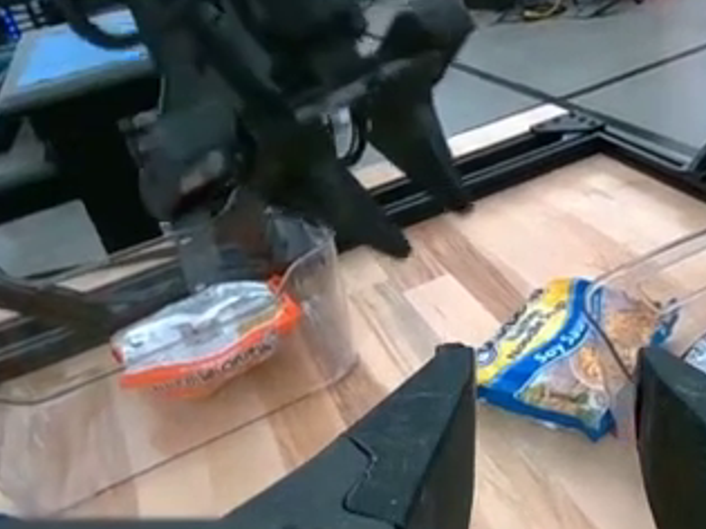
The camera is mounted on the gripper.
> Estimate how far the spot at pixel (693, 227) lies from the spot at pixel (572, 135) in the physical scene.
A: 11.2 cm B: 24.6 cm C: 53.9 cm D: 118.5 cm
B
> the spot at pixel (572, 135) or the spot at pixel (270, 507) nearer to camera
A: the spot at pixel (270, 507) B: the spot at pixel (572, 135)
A
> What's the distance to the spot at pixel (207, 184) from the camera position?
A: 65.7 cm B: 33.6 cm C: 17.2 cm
B
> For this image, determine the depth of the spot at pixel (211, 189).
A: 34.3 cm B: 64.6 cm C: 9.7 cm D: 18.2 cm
A
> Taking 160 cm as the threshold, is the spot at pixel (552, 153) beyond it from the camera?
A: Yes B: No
B
